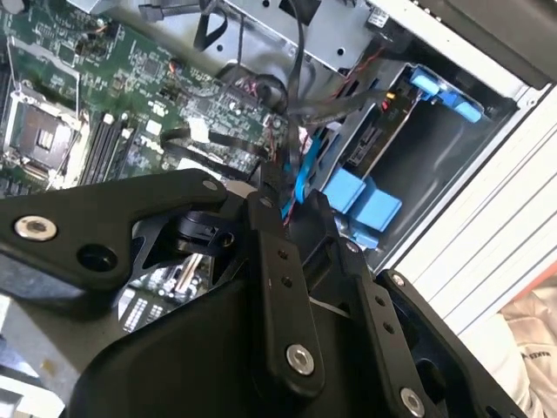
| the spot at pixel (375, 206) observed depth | 9 inches. |
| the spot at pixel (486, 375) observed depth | 3 inches. |
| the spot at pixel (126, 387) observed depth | 2 inches. |
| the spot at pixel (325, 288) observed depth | 4 inches. |
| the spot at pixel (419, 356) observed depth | 4 inches. |
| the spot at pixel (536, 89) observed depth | 7 inches. |
